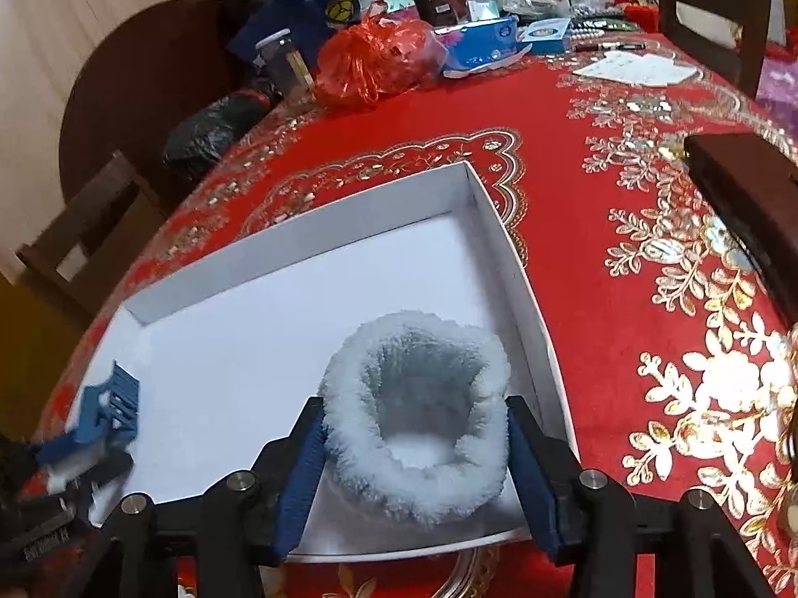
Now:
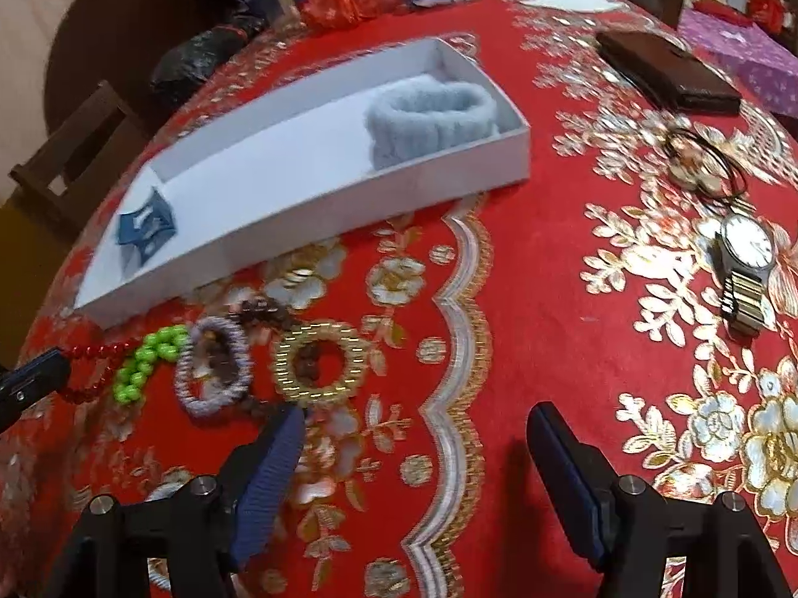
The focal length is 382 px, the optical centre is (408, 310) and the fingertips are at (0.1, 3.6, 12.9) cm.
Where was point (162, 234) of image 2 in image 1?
[123, 433]
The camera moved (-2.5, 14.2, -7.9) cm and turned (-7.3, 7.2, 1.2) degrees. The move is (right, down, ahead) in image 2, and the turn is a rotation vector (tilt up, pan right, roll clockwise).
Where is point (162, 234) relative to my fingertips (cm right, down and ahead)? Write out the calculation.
In image 1: (123, 433)
Lens distortion: too large to triangulate
Estimated depth ≈ 26.1 cm
Right of the camera ≈ -20.2 cm
Down from the camera ≈ -6.2 cm
From the fingertips = (right, down, depth) - fingertips = (-20.2, -6.2, 26.1) - (0.1, 3.6, 12.9) = (-20.3, -9.8, 13.2) cm
Is that point where the fingertips would close? no
